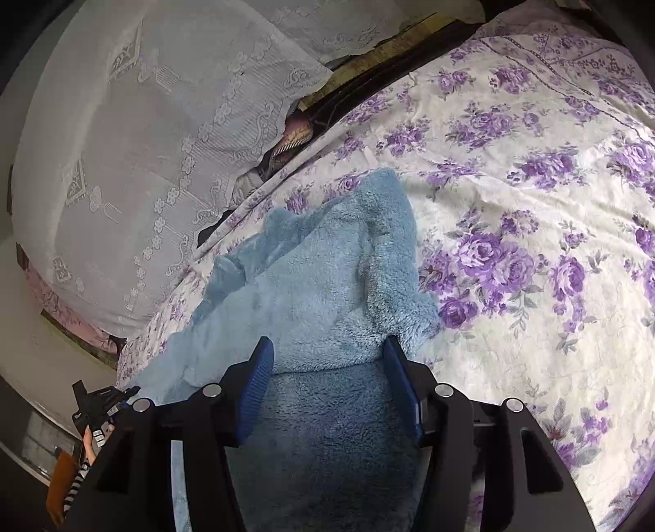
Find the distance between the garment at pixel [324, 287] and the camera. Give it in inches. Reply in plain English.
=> From the lens, the garment at pixel [324, 287] is about 6.4 in away.
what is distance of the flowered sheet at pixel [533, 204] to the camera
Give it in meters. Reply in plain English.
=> The estimated depth of the flowered sheet at pixel [533, 204] from the camera is 0.102 m.
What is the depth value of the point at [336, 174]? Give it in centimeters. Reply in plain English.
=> Seen from the camera, the point at [336, 174] lies at a depth of 27.2 cm.
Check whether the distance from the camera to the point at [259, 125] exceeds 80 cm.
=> No.
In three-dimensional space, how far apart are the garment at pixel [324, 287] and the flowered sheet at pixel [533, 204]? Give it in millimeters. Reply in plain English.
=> The distance separating the garment at pixel [324, 287] and the flowered sheet at pixel [533, 204] is roughly 142 mm.
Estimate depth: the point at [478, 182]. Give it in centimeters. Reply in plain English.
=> Seen from the camera, the point at [478, 182] lies at a depth of 13.7 cm.
